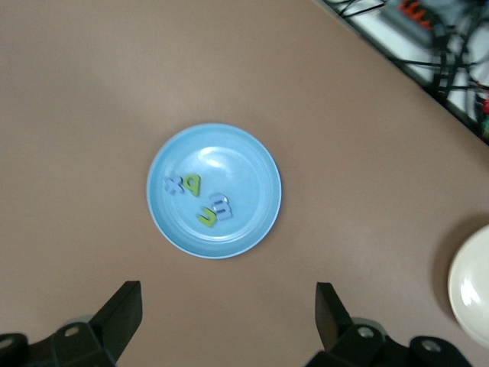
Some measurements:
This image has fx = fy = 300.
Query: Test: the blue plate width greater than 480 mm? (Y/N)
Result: N
